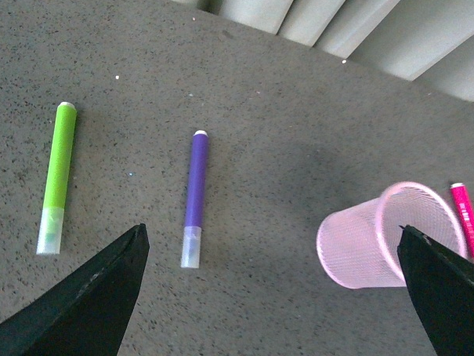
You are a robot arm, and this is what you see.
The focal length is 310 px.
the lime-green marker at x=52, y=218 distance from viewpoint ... 24.1 centimeters
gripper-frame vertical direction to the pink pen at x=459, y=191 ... down
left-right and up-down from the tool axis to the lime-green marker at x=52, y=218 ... left: 15.7 centimeters and down: 8.2 centimeters
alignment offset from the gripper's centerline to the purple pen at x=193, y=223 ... left: 5.2 centimeters and down: 10.7 centimeters
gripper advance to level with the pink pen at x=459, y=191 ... 27.5 centimeters
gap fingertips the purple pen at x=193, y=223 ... 18.3 centimeters
